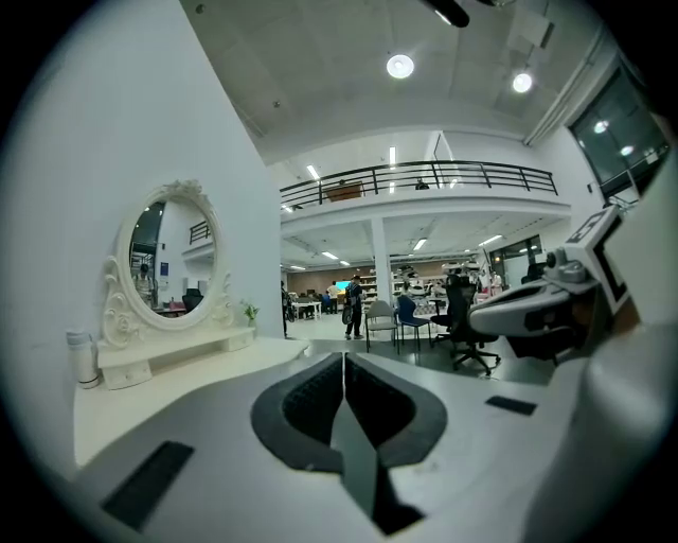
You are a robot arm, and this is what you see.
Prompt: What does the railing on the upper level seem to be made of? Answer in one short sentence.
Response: It looks like it is made of dark-painted metal.

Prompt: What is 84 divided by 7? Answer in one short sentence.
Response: 84 divided by 7 is 12.

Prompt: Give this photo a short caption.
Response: Gripper's view of a two-level workspace

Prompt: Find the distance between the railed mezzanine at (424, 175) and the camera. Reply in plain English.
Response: Estimated at 3.0 m.

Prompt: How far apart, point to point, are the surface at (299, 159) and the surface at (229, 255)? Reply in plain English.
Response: Approximately 5.1 m.

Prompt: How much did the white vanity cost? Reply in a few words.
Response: Can't tell from the photo.

